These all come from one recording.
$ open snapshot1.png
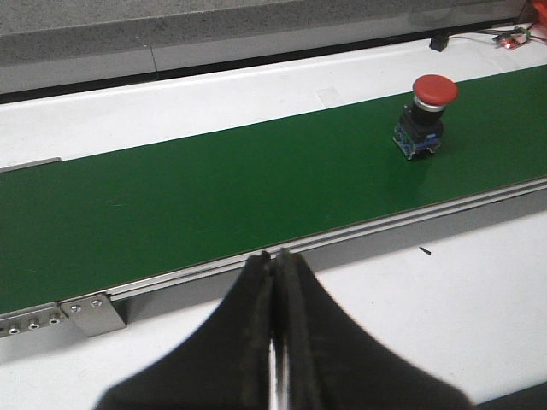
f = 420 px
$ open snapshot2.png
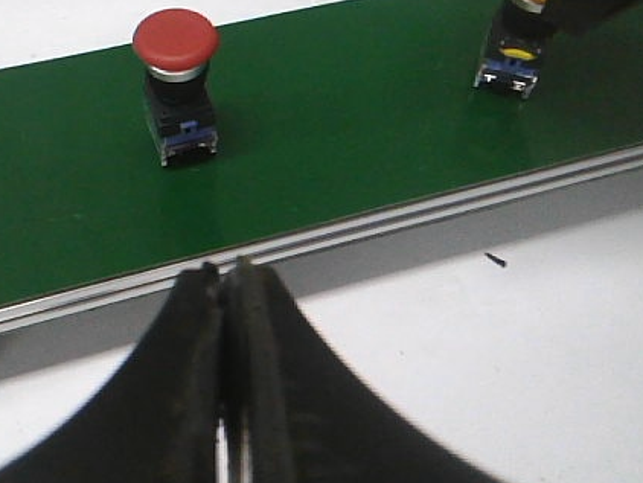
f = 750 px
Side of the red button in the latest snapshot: left.
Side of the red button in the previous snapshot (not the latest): right.
